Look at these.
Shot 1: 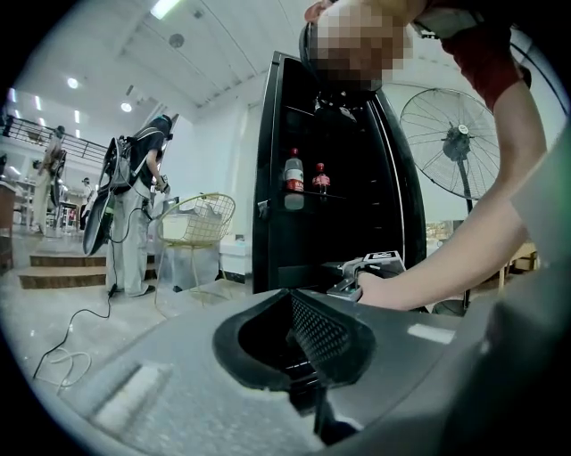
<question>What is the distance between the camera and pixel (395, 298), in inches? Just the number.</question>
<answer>6</answer>
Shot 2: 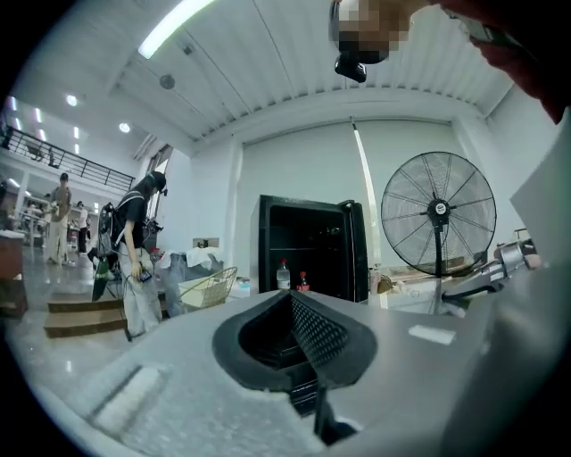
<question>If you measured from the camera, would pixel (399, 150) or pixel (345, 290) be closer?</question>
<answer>pixel (345, 290)</answer>
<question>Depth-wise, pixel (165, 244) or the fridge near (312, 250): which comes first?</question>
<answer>fridge near (312, 250)</answer>
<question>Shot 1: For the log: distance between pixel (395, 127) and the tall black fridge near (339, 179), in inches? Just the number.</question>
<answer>10</answer>
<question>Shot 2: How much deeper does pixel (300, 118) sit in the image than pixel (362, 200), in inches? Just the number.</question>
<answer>9</answer>
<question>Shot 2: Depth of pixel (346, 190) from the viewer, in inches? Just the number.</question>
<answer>56</answer>
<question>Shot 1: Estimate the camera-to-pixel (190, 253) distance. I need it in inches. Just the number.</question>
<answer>40</answer>
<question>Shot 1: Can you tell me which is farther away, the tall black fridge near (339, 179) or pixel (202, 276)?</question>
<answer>pixel (202, 276)</answer>
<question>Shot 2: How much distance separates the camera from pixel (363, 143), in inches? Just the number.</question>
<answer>56</answer>
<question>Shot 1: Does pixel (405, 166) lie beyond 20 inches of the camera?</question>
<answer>no</answer>
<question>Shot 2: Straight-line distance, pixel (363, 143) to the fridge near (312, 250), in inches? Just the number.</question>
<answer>65</answer>
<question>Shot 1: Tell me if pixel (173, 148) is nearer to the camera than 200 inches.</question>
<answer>yes</answer>
